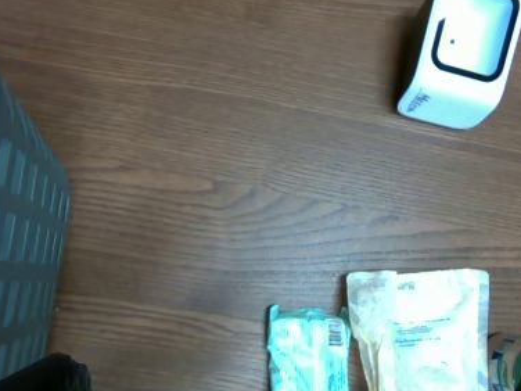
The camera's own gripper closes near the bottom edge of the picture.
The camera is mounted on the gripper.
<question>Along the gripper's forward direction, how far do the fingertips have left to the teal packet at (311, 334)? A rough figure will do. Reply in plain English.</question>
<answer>10 inches more.</answer>
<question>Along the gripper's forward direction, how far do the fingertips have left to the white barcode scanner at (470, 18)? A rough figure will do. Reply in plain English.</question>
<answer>15 inches more.</answer>
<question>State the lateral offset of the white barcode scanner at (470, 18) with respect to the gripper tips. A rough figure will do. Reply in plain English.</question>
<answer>Looks like 6 inches right.</answer>
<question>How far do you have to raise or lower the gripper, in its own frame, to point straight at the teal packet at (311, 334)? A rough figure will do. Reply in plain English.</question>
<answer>Move 8 inches down.</answer>
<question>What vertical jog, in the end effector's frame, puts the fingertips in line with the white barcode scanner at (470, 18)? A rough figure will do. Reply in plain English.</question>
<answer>Target offset 2 inches up.</answer>
